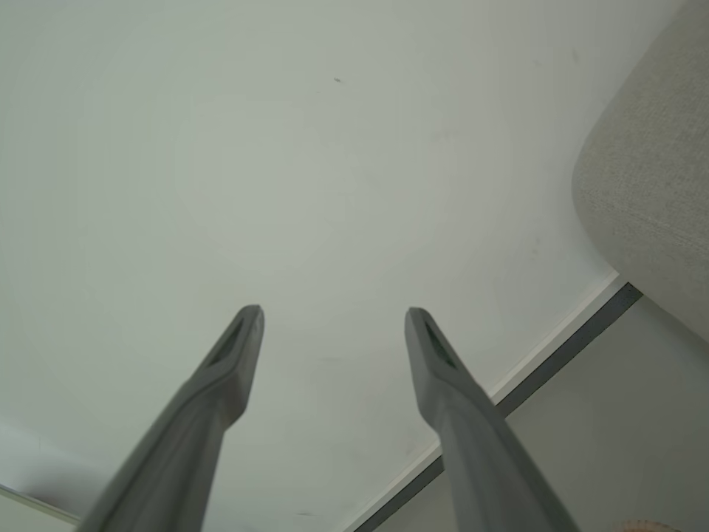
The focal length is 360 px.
Guess how far the spot at pixel (180, 258) is from the lens. 23.2 inches
Quick one: depth of the spot at pixel (205, 66)? 18.9 inches
The spot at pixel (42, 97) vs the spot at pixel (548, 332), which is nearer the lens? The spot at pixel (42, 97)
Report the depth value at the spot at pixel (358, 134). 20.2 inches
How far from the spot at pixel (358, 134) is the spot at pixel (269, 216)? 7.1 inches
